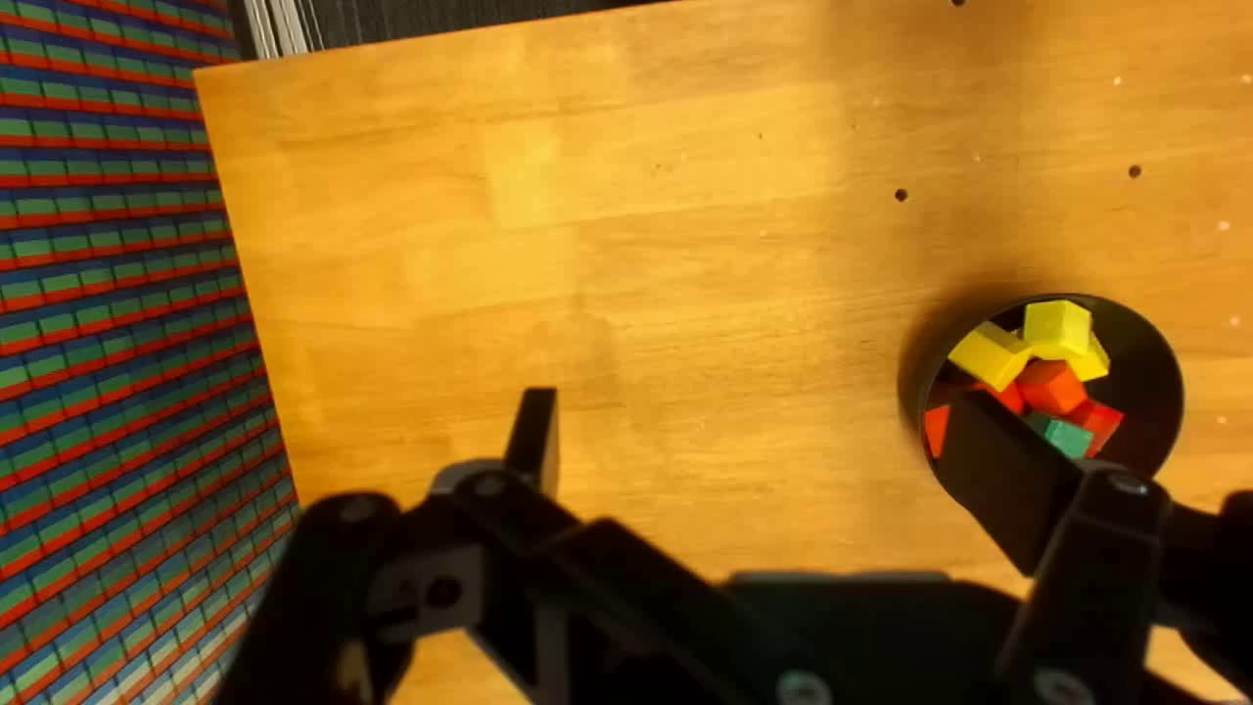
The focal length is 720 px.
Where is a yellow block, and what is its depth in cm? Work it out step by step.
Pixel: (990, 353)
Endpoints: (976, 377), (1005, 331)
Span in the image = √((1005 − 976)² + (377 − 331)²) = 54 px
Physical span ≈ 4.0 cm
Distance = focal length × physical span / span in the image = 720 × 4.0 / 54 = 53.3 cm
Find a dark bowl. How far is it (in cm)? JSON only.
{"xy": [1141, 385], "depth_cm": 52.3}
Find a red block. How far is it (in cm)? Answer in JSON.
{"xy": [1050, 388], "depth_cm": 51.7}
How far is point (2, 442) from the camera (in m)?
0.678
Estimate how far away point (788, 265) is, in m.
0.545
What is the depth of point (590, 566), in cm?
8.8
